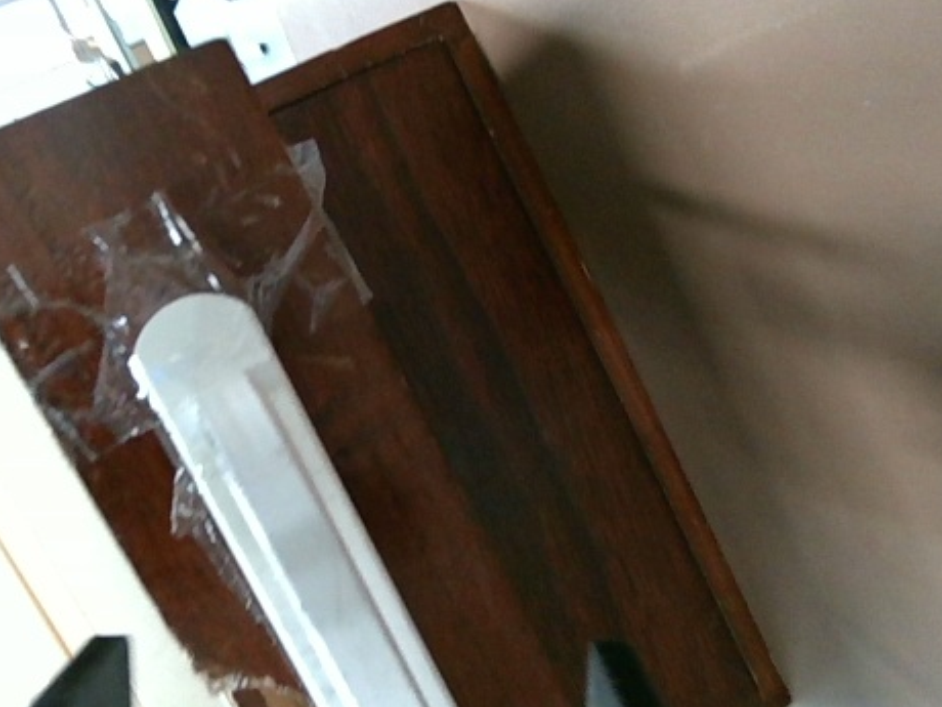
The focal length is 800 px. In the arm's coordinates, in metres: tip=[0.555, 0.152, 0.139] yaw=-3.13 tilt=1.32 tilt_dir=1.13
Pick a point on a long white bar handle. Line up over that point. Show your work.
Long white bar handle: pixel (308, 554)
Spot straight below the gripper: (905, 274)
Offset right in the image ≈ -0.016 m
Offset up in the image ≈ -0.006 m
Image right, in the arm's axes = (cos(yaw), sin(yaw)) = (cos(-3.13), sin(-3.13)) = (-1.000, -0.012)
Image up, in the arm's axes = (-sin(yaw), cos(yaw)) = (0.012, -1.000)
Move = offset right · image right + offset up · image up = -0.016 · (-1.000, -0.012) + (-0.006) · (0.012, -1.000) = (0.016, 0.006) m
New position = tip + move = (0.555, 0.152) + (0.016, 0.006) = (0.571, 0.158) m
Distance to move = √(0.016² + 0.006²) = 0.017 m
Lined up before moving (within 0.02 m)? 0.017 < 0.02, so yes
